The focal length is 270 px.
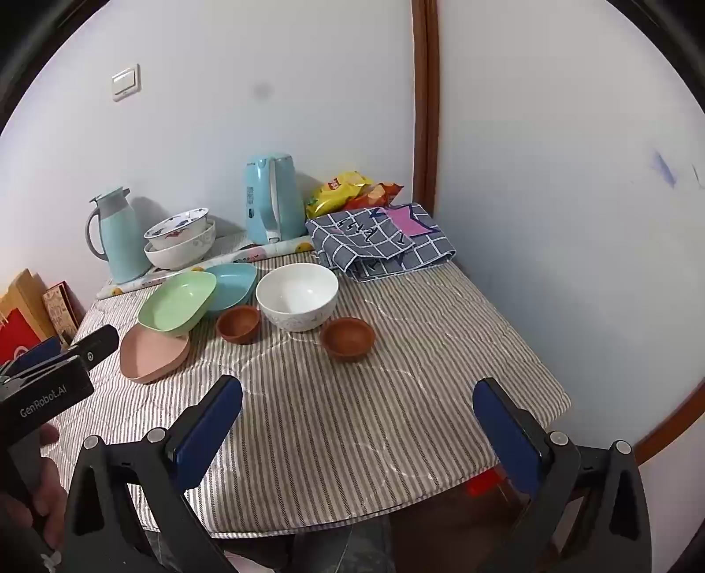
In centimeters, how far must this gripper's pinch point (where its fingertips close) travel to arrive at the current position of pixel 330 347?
23.1

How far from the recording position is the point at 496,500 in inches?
26.07

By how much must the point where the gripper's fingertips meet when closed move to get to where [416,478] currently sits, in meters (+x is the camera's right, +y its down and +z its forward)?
(0.060, 0.151, 0.107)

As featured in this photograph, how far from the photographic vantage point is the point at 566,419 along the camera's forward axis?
0.39m

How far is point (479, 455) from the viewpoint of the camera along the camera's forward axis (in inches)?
9.79

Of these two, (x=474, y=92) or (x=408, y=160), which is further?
(x=408, y=160)

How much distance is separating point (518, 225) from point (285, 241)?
0.49 m

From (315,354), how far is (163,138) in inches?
26.38

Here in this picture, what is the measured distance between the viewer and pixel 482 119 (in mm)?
459

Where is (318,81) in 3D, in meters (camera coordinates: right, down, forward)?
(-0.100, -0.558, 0.521)

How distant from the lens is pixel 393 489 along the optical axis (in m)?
0.23

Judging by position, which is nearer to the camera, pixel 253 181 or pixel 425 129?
pixel 253 181

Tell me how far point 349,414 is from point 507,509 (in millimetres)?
866

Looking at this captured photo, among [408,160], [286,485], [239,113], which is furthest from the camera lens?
[408,160]

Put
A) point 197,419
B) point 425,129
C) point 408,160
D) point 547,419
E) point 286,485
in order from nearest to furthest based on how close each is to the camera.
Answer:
1. point 197,419
2. point 286,485
3. point 547,419
4. point 425,129
5. point 408,160

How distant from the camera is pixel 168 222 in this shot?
22.63 inches

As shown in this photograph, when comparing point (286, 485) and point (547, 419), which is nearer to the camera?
point (286, 485)

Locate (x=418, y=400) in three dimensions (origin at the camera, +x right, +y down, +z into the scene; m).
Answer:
(0.073, 0.123, 0.310)

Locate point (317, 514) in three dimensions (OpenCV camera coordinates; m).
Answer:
(-0.040, 0.214, 0.206)

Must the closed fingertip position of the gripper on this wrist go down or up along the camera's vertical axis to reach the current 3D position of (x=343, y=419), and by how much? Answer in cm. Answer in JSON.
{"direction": "down", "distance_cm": 10.2}

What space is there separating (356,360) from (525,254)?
15.62 inches

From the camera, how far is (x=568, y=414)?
0.38 metres

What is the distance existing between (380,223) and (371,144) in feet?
0.96

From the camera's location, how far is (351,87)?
55.2cm

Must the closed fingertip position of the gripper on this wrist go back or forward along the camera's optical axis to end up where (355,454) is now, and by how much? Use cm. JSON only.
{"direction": "forward", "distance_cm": 13.1}

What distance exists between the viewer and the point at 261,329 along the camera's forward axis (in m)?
0.41

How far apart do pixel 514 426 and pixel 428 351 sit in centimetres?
30.1
